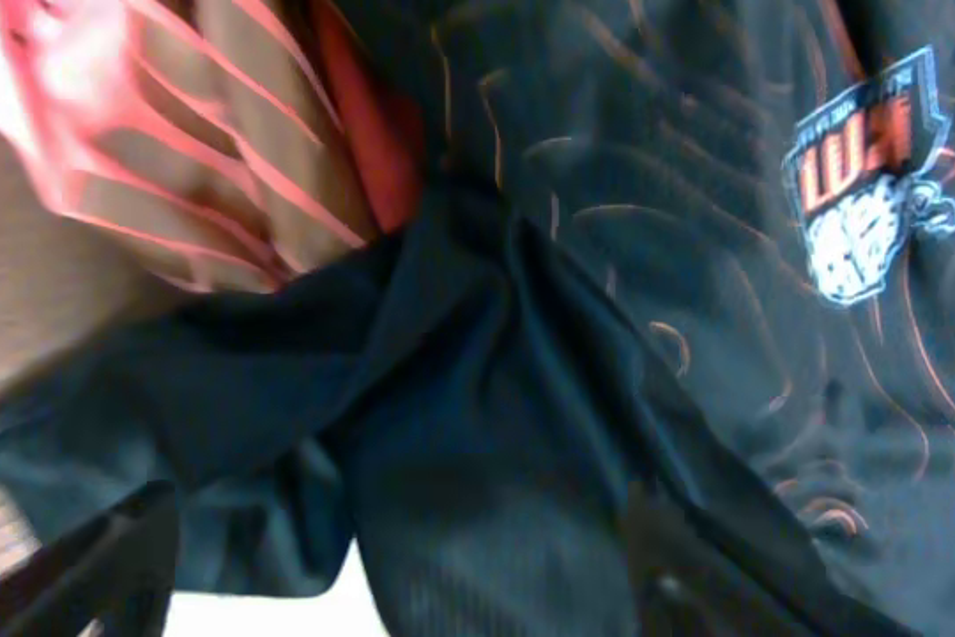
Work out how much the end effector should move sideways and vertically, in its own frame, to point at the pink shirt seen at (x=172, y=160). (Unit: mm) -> 50 mm to the left, 50 mm up
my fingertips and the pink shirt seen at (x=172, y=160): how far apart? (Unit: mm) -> Around 91 mm
